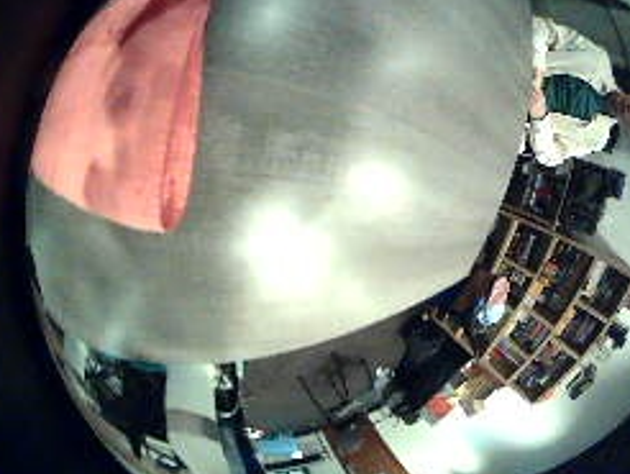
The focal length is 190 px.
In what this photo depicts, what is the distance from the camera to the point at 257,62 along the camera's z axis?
107mm

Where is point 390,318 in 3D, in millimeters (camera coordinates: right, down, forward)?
(683, 807, 1680)

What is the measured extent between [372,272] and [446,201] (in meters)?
0.137

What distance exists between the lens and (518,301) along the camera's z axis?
1112 mm

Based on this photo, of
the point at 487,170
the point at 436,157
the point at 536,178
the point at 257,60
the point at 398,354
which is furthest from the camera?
the point at 398,354

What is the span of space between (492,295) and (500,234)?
3.012ft

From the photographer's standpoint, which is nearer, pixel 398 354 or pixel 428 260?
pixel 428 260

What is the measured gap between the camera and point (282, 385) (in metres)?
1.728

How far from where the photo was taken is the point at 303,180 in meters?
0.156

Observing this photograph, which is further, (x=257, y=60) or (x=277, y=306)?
(x=277, y=306)

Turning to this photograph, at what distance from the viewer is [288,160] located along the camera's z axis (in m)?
0.146

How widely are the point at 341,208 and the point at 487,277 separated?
1323 mm

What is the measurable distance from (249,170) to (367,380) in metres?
2.968

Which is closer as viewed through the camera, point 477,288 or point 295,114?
point 295,114

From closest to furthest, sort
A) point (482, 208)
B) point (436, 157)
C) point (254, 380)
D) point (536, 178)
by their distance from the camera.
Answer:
point (436, 157) → point (482, 208) → point (536, 178) → point (254, 380)

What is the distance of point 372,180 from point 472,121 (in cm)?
16.9

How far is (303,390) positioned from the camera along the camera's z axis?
1.880 metres

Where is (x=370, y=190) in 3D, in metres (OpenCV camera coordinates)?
(0.051, -0.044, 0.175)

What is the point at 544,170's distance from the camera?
69.4 cm

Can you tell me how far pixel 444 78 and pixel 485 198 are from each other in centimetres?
21.2

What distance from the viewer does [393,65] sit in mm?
121

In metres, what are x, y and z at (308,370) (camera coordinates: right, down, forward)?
(-0.130, 1.285, 1.704)

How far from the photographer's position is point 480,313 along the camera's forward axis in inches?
34.74
